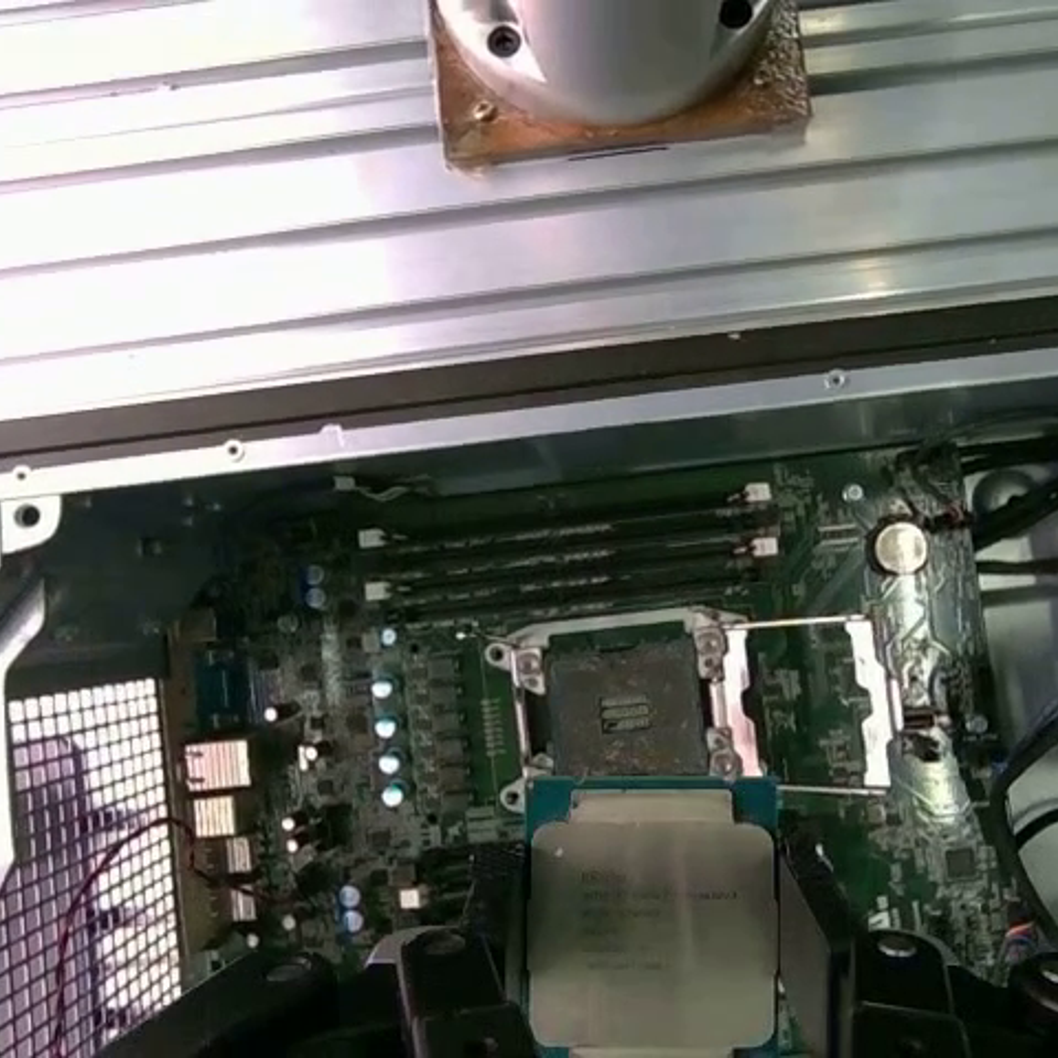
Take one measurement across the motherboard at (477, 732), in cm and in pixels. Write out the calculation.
True size: about 30.1 cm
Edges: (183, 745), (987, 712)
Size in pixels = sqrt((987 - 183)^2 + (745 - 712)^2) = 805 px
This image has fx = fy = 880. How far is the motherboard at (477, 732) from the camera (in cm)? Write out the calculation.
Distance from the camera = focal length * true size / size in pixels = 880 * 30.1 / 805 = 32.9 cm
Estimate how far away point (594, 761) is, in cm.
33.5
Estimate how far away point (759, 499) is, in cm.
32.8
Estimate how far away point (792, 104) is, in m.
0.365
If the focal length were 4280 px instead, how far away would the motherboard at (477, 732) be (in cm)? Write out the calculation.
Distance from the camera = focal length * true size / size in pixels = 4280 * 30.1 / 805 = 160.0 cm
